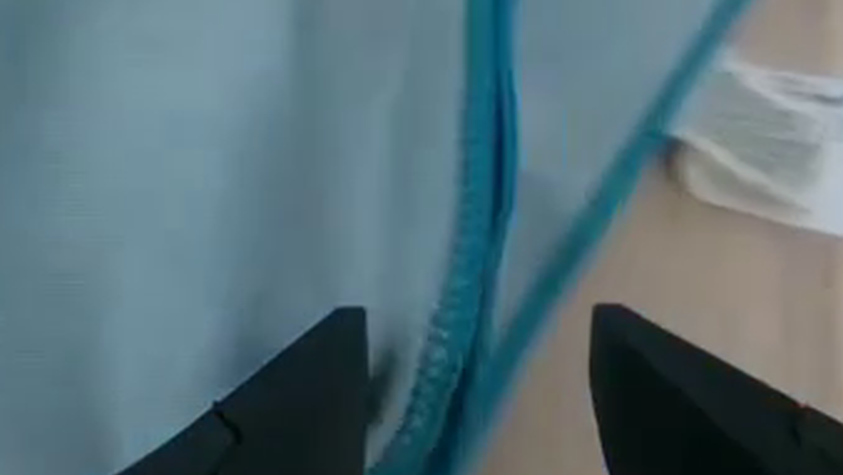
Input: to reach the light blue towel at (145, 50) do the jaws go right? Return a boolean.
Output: False
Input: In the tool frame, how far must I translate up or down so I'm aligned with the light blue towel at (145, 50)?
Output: It's 0.034 m up in the gripper's frame.
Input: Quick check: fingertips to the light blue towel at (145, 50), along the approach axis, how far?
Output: About 0.038 m along the axis.
